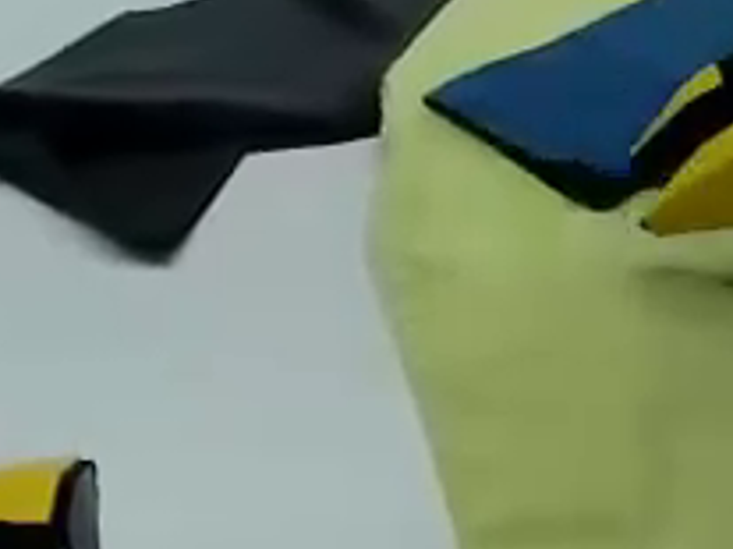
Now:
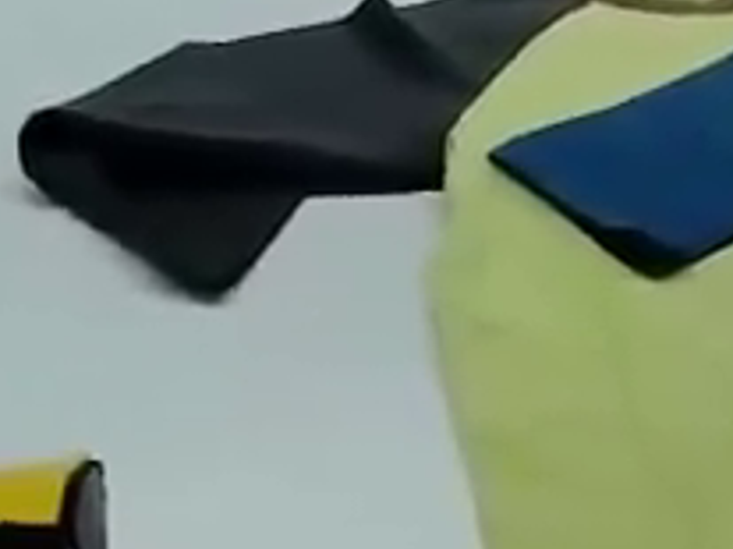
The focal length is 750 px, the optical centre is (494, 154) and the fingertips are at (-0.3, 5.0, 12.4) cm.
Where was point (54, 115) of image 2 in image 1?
out of view
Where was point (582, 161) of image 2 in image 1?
[518, 98]
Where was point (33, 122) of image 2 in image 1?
out of view
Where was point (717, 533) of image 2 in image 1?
[674, 458]
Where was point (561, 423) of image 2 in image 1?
[510, 358]
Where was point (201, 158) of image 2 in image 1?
[141, 124]
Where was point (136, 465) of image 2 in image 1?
[112, 443]
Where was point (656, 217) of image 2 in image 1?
[595, 148]
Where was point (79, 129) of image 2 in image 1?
[22, 106]
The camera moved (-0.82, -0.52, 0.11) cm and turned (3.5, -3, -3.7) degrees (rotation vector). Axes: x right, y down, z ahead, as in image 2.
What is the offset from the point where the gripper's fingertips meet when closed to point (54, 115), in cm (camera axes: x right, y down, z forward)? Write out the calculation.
Same point in image 1: out of view, so can't triangulate
Estimated depth ≈ 25.6 cm
Right of the camera ≈ -17.2 cm
Down from the camera ≈ -1.5 cm
From the fingertips = (right, down, depth) - fingertips = (-17.2, -1.5, 25.6) - (-0.3, 5.0, 12.4) = (-16.9, -6.5, 13.2) cm
Between the fingers? no
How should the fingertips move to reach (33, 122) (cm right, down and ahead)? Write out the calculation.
Same point in image 1: out of view, so can't triangulate
Estimated depth ≈ 25.6 cm
Right of the camera ≈ -18.3 cm
Down from the camera ≈ -1.3 cm
From the fingertips = (right, down, depth) - fingertips = (-18.3, -1.3, 25.6) - (-0.3, 5.0, 12.4) = (-18.0, -6.3, 13.2) cm
Between the fingers? no
